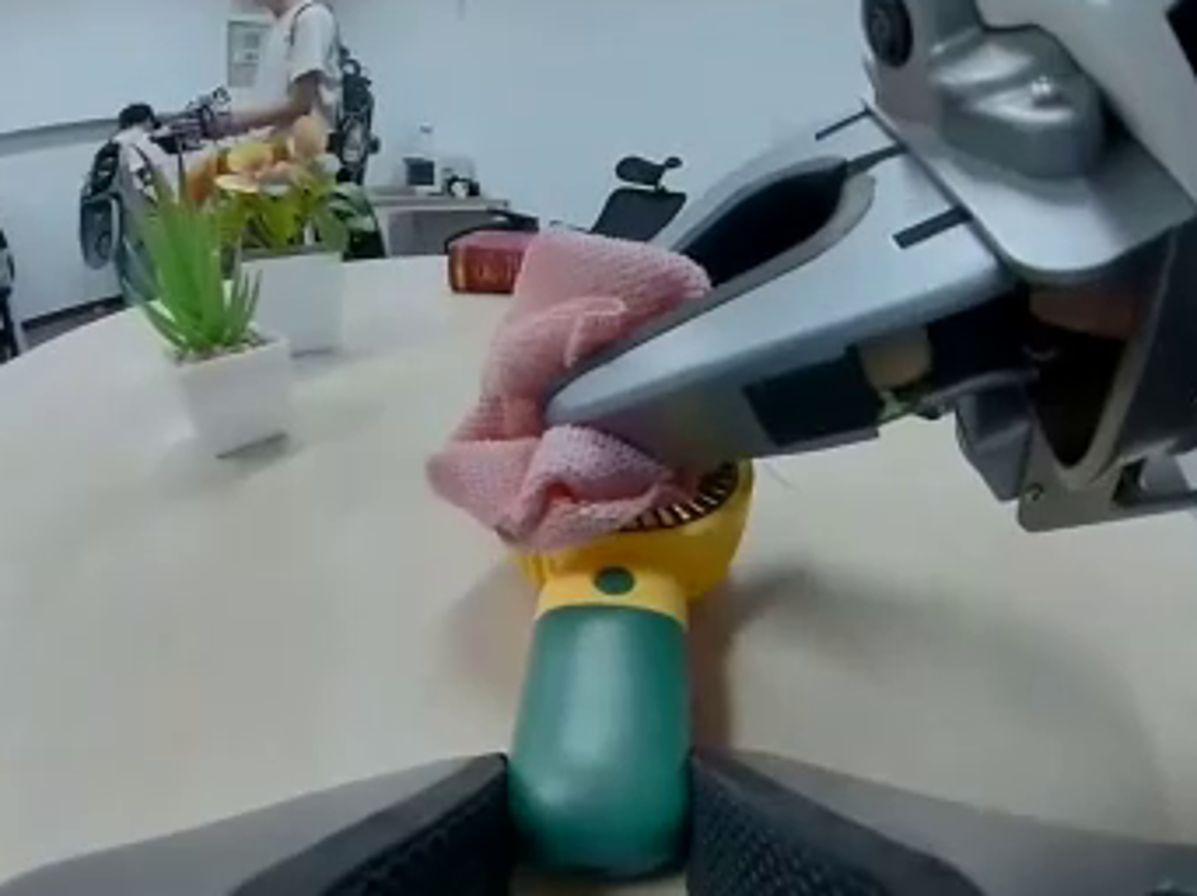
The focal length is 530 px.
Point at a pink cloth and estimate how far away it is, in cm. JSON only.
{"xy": [540, 484], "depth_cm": 11.8}
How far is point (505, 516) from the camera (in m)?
0.121
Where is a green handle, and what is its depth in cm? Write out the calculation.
Position in the image: (603, 729)
Edge pixels: (593, 872), (606, 606)
Span in the image = sqrt((606 - 593)**2 + (872 - 606)**2) = 266 px
Actual span ~ 5.4 cm
Distance from the camera = focal length * actual span / span in the image = 530 * 5.4 / 266 = 10.8 cm
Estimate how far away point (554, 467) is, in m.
0.117
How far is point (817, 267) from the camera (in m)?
0.092
